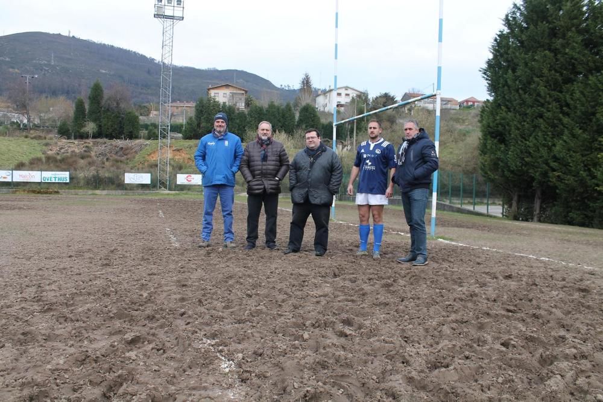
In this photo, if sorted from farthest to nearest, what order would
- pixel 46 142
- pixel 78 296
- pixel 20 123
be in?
pixel 20 123, pixel 46 142, pixel 78 296

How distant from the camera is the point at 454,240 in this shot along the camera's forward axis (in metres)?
9.43

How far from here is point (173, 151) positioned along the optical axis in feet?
174

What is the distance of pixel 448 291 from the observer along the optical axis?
4637mm

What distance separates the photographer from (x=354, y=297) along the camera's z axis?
435cm

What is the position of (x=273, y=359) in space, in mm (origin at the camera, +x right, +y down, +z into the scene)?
(-168, 952, 2932)

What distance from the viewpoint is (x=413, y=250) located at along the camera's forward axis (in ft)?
20.4

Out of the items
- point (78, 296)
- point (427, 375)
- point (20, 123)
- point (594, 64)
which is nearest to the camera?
point (427, 375)

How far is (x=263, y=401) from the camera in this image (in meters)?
2.44

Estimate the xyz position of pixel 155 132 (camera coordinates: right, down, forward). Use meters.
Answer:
(-18.81, -8.88, 63.06)

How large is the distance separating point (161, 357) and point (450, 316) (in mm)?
2188

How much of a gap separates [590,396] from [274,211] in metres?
5.13

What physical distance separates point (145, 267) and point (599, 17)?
17133mm

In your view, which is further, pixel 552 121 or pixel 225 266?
pixel 552 121

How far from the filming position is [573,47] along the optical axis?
54.6ft

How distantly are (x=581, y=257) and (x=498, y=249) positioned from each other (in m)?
1.21

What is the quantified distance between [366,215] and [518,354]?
377cm

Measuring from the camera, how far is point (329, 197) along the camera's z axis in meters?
6.71

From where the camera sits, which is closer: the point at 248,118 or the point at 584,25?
the point at 584,25

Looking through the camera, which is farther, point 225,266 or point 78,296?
point 225,266

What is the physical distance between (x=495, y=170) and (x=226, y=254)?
54.9ft

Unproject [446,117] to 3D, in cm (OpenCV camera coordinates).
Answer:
(1607, -929, 5412)

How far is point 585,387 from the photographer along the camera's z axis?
260 centimetres
